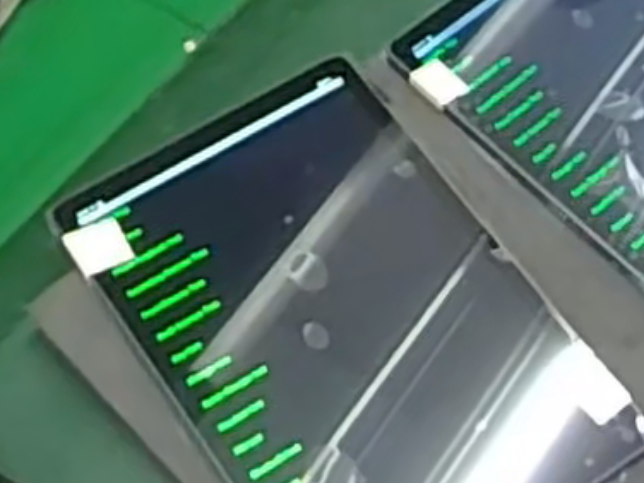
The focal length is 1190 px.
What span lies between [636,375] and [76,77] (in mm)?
361

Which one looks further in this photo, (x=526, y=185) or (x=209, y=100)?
(x=209, y=100)

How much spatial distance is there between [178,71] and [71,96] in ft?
0.21

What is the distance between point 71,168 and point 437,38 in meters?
0.21

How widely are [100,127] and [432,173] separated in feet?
0.66

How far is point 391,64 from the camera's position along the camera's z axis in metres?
0.62

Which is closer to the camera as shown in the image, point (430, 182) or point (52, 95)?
point (430, 182)

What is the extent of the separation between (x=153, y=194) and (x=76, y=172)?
0.09 metres

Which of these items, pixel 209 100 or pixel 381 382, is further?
pixel 209 100

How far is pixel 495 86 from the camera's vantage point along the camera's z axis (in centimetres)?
60.7

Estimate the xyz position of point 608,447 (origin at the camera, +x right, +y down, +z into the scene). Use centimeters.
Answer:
(12.5, 9.0, 50.5)

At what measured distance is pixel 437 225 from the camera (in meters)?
0.56

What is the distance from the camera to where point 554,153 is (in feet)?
1.93

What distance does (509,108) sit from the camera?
602 mm

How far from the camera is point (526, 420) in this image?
1.683 feet

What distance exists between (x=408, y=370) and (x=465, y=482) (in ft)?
0.19

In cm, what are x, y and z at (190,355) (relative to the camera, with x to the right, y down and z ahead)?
(-5.9, 5.2, 54.0)

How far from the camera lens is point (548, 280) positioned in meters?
0.55

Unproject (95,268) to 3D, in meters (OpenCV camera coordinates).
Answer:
(-0.105, 0.013, 0.566)

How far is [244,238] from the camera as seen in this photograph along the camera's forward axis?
56.2 cm

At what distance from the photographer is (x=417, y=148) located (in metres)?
0.58
